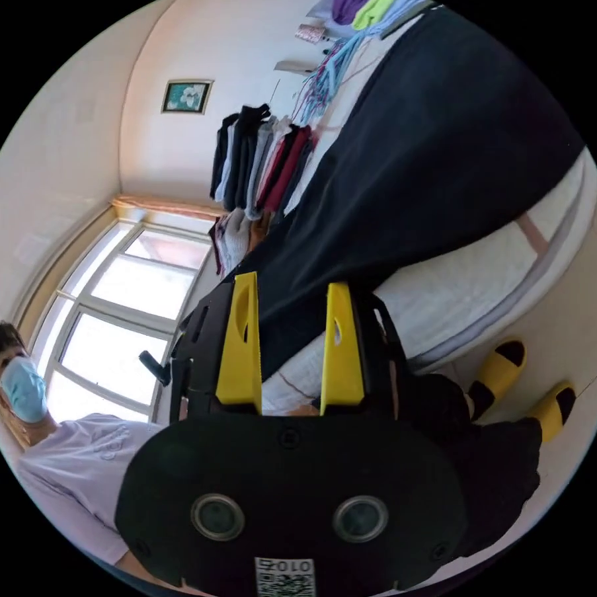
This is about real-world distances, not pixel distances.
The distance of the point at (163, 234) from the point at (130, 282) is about 91 centimetres.
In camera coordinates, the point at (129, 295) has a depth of 138 centimetres.
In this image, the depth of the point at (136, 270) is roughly 155 centimetres.
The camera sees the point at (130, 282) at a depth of 145 centimetres.
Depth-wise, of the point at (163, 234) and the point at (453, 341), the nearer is the point at (453, 341).
